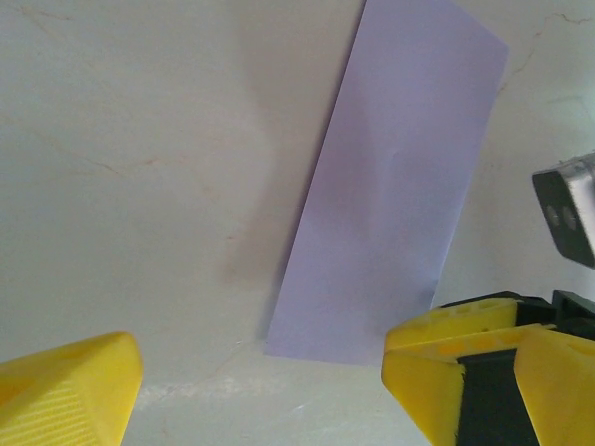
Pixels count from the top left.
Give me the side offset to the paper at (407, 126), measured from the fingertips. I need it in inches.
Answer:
1.7 in to the right, more or less.
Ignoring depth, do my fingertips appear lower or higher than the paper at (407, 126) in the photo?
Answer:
In the photo, the fingertips appear lower than the paper at (407, 126).
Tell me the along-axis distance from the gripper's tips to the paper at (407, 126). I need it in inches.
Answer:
5.5 in along the approach axis.
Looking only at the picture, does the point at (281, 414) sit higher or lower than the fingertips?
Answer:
In the picture, the point at (281, 414) appears lower than the fingertips.
